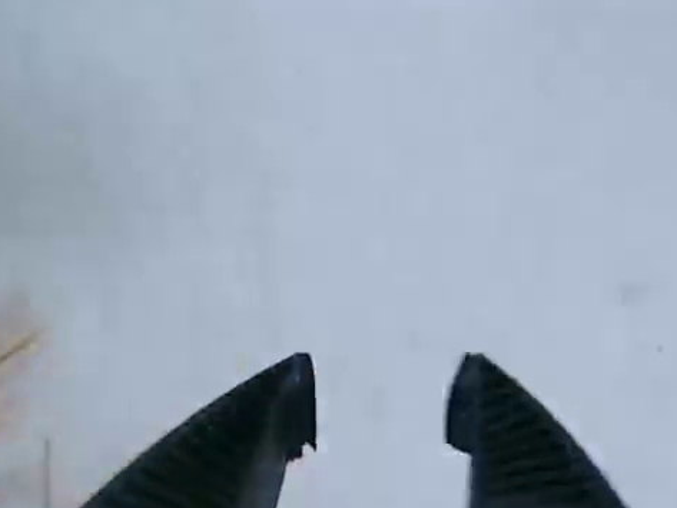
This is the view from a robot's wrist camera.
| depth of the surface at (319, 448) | 275 mm |
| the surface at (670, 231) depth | 287 mm |
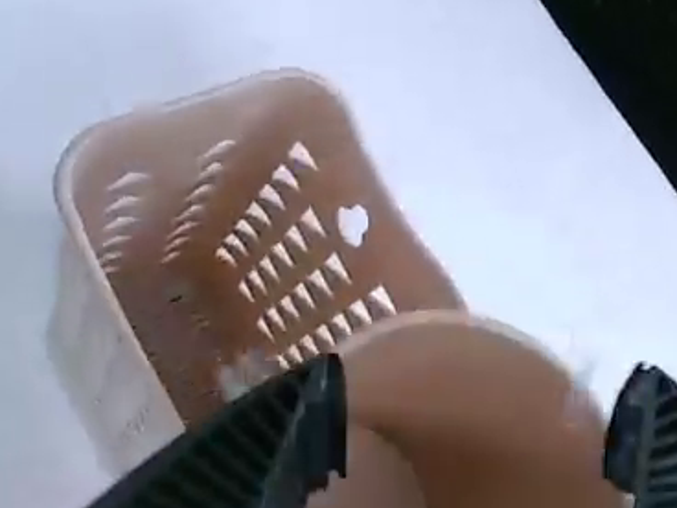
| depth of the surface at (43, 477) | 302 mm |
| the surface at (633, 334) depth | 408 mm |
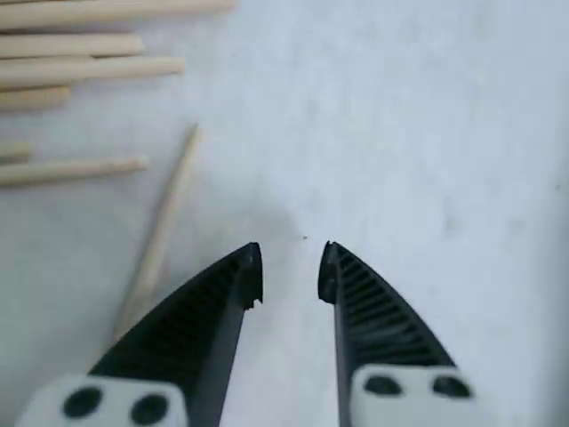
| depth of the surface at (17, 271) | 127 mm |
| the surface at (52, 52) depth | 123 mm |
